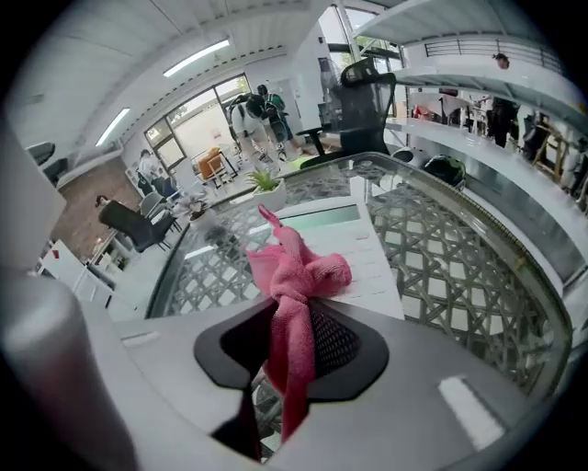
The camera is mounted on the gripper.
Kindly provide the distance between the calculator at column 359, row 246 and the cloth at column 297, row 271. Report lengths in inches.
Approximately 2.9 inches

Guess how far the calculator at column 359, row 246 is from the lens. Report lengths in inches.
Approximately 5.3 inches

From this vantage point, how far off is the cloth at column 297, row 271 in inches?
Approximately 4.0 inches

Depth-wise, which is further back, the spot at pixel column 387, row 269 or the spot at pixel column 350, row 147?
The spot at pixel column 350, row 147

Please estimate how far the spot at pixel column 202, row 214 lies from the spot at pixel column 355, row 298. Report lengths in inches.
Approximately 11.9 inches

